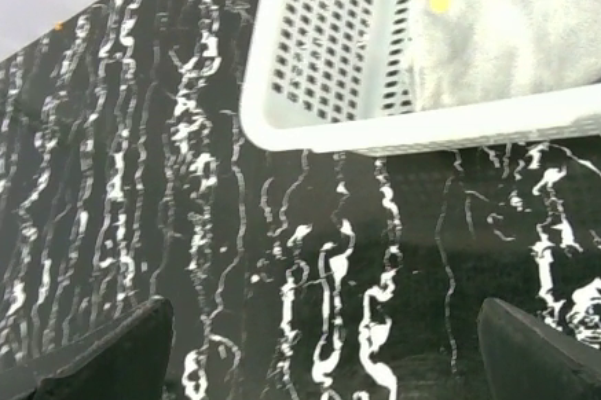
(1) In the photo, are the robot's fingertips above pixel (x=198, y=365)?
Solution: Yes
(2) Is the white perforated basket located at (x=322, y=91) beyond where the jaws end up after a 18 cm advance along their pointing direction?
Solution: Yes
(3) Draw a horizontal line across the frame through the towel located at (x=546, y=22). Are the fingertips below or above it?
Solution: Below
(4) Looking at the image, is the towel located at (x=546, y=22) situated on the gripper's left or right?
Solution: Right
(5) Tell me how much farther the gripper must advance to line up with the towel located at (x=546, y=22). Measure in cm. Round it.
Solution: About 20 cm
